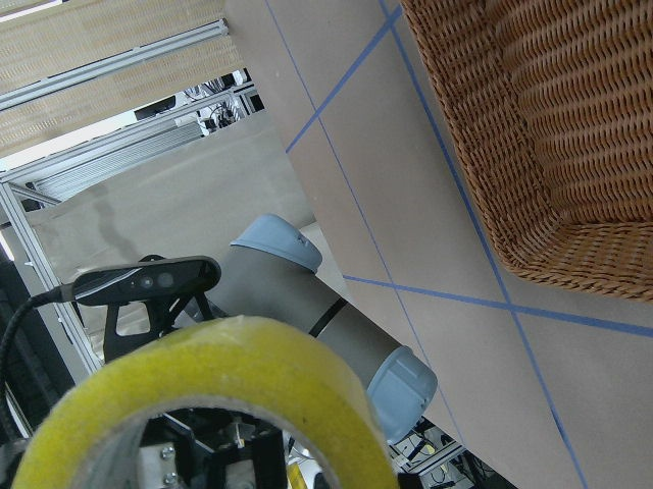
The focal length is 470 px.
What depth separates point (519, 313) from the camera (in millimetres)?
602

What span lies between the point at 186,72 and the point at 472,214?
1496 millimetres

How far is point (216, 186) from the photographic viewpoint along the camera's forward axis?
184.4 cm

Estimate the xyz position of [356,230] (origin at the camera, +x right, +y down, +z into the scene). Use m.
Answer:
(0.068, -0.028, 1.079)

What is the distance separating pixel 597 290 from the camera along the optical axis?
1.171 feet

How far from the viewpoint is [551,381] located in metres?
0.606

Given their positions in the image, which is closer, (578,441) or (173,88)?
(578,441)

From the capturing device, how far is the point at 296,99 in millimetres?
1056

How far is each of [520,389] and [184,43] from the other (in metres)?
1.183

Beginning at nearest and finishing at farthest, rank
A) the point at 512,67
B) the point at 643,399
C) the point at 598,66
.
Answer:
the point at 598,66, the point at 512,67, the point at 643,399

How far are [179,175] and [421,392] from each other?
1622 millimetres

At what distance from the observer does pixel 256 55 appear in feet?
3.894

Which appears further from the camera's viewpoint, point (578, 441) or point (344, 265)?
point (344, 265)

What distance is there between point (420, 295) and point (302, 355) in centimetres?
79.3

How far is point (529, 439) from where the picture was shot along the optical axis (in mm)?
738

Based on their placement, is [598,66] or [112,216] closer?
[598,66]

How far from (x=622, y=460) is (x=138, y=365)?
616 mm

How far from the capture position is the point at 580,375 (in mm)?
543

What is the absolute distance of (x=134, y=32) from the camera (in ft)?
5.422

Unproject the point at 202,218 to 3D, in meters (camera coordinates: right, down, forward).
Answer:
(-0.482, -0.095, 1.829)

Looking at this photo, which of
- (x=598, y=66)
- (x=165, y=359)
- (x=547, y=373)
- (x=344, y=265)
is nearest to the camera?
(x=165, y=359)

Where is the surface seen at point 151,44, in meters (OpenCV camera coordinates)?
(-0.472, -0.536, 1.267)

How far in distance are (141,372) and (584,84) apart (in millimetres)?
379
